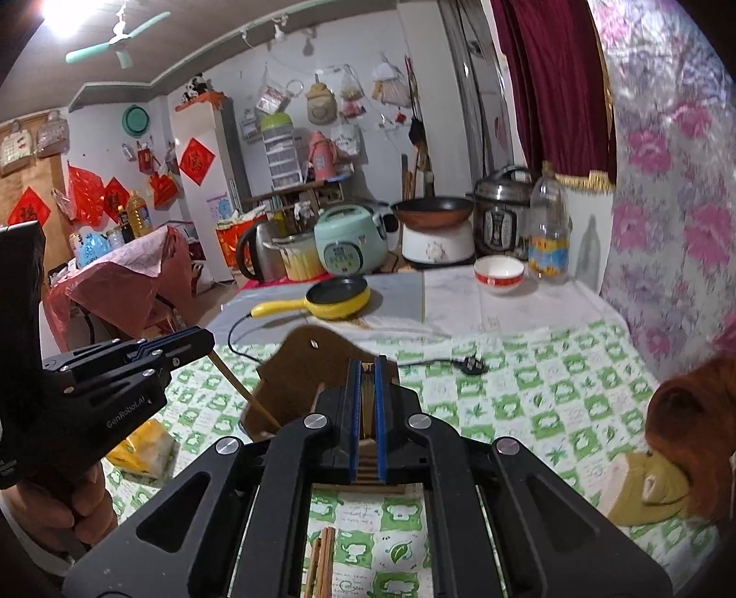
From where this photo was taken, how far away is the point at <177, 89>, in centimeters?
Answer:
183.2 cm
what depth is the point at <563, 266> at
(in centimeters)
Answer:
56.1 cm
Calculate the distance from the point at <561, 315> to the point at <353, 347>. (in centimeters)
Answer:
46.0 cm
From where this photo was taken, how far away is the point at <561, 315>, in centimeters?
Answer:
47.1 cm
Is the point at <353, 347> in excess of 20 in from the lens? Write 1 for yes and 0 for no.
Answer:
0
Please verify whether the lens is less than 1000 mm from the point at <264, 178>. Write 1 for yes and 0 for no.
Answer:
0
